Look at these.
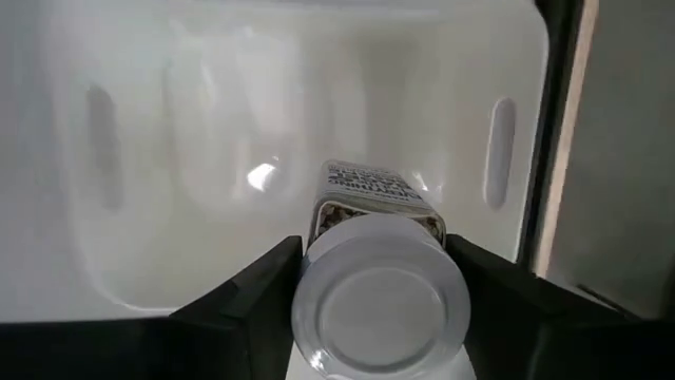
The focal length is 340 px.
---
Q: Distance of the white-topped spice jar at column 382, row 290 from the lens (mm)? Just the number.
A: 85
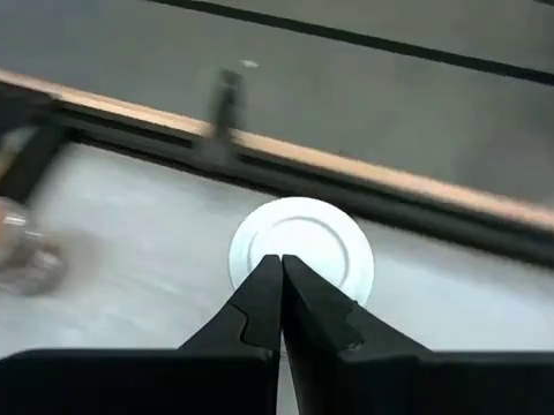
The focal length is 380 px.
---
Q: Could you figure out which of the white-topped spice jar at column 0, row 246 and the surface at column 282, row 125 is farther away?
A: surface at column 282, row 125
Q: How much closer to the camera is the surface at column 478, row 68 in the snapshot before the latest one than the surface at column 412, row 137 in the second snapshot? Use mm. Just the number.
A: 867
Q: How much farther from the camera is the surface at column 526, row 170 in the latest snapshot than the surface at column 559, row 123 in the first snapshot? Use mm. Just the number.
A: 815
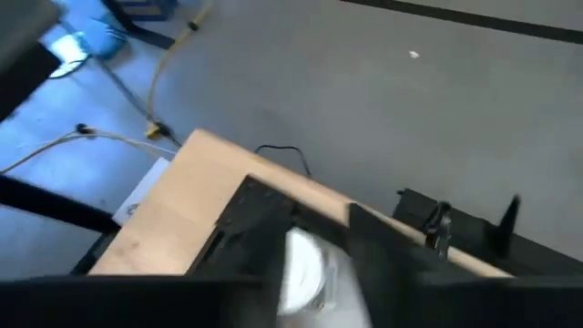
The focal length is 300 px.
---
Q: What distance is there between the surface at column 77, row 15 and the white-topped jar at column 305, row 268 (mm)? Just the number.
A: 2858
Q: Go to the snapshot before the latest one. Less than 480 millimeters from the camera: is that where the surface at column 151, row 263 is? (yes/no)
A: Yes
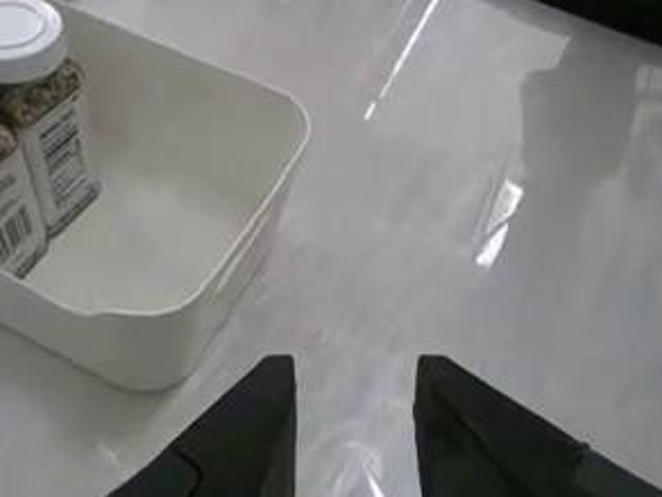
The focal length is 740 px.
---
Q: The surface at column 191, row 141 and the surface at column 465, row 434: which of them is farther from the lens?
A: surface at column 191, row 141
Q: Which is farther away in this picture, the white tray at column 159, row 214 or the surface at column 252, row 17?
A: surface at column 252, row 17
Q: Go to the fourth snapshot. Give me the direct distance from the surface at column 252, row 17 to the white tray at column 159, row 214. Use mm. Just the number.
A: 186
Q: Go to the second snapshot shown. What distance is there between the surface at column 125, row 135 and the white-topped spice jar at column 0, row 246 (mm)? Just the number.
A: 106
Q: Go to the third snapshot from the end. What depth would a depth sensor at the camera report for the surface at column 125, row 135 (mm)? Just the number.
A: 245
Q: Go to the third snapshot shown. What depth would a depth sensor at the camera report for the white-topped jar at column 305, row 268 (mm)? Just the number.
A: 163
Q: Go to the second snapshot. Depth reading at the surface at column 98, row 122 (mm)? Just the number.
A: 251
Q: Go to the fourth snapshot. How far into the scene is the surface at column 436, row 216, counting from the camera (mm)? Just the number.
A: 412
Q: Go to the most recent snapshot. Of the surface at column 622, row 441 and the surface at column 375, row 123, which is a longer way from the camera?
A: surface at column 375, row 123
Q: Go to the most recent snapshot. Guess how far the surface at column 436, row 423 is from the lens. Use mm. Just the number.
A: 91
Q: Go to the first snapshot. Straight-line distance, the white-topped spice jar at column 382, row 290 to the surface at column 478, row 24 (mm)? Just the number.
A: 207
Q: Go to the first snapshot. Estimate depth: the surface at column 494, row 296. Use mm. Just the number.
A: 75
